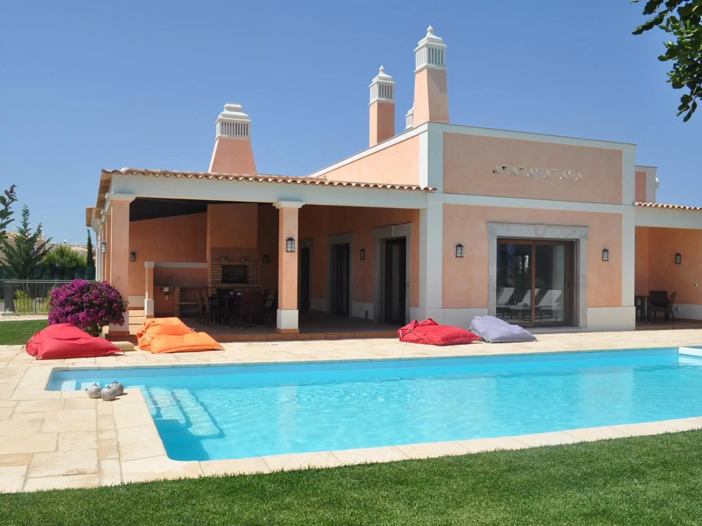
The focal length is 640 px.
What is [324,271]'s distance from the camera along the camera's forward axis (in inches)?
809

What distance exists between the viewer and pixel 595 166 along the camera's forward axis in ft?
52.9

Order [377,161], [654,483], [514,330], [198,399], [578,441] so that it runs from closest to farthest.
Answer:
1. [654,483]
2. [578,441]
3. [198,399]
4. [514,330]
5. [377,161]

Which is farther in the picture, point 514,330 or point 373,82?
point 373,82

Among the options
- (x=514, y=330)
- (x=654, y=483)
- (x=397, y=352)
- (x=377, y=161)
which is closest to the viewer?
(x=654, y=483)

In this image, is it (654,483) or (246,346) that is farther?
(246,346)

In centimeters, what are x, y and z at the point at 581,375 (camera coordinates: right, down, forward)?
(387, 190, 1069)

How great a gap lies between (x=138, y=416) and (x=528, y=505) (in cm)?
380

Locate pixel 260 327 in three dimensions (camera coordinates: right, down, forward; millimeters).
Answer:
(-2177, 1548, 15351)

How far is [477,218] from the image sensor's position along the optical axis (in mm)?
14949

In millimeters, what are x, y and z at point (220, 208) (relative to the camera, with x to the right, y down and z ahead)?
(-3579, -1486, 17493)

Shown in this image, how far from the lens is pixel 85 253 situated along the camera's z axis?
58727mm

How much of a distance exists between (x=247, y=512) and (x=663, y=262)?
18.8 m

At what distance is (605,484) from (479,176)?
37.3 feet

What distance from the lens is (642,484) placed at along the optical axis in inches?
166

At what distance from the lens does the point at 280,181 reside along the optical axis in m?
13.3

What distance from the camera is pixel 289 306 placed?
13618 millimetres

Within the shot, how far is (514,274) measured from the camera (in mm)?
15622

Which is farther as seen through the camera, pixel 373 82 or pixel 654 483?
pixel 373 82

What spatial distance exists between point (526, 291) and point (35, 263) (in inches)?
1007

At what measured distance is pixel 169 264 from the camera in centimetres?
1885

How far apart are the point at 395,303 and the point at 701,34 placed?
1398cm

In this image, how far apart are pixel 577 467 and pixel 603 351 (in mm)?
8162
